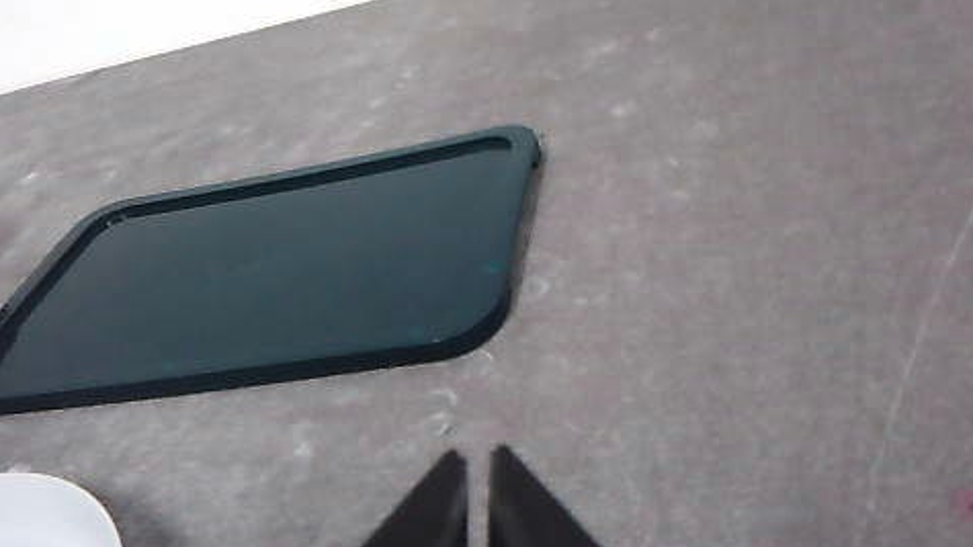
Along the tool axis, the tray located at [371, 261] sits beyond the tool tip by 266 mm.
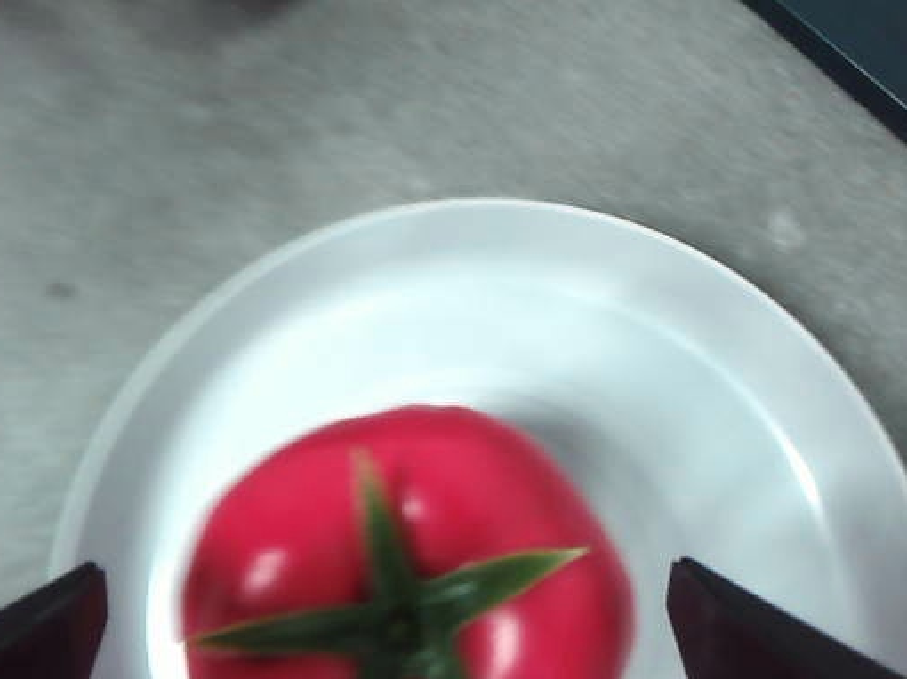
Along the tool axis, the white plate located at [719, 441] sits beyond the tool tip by 56 mm.
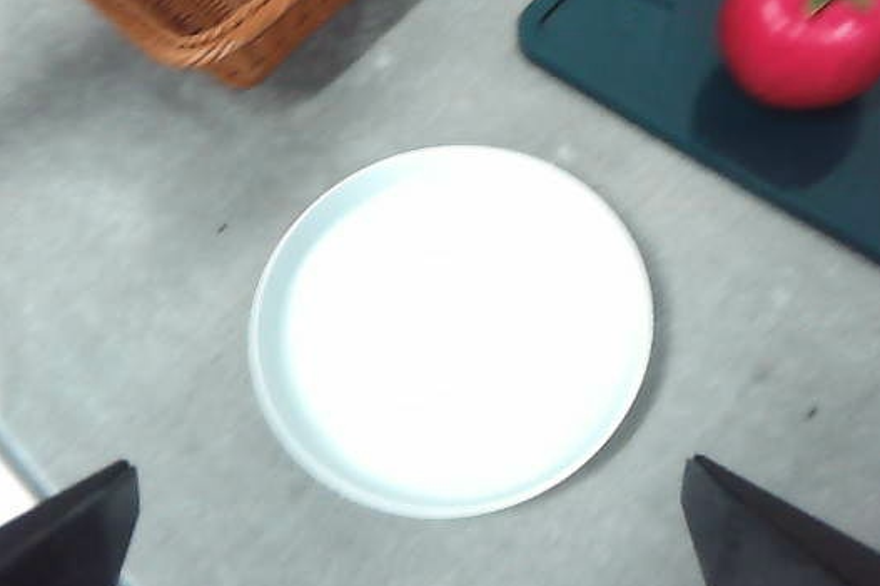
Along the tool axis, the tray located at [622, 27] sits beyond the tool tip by 336 mm.
